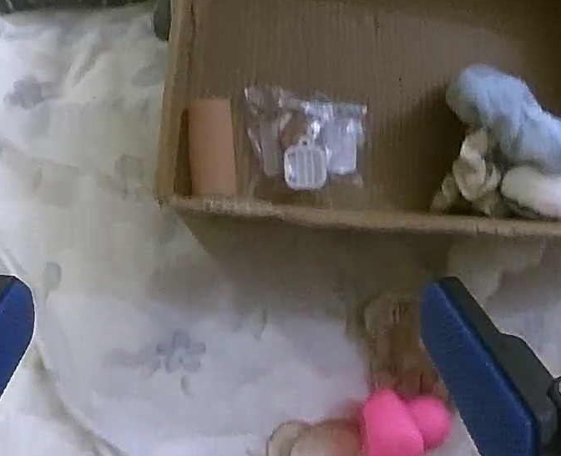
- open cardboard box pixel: (425, 220)
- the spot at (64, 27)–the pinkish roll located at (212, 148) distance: 12.8 cm.
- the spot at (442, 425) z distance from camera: 22.3 cm.
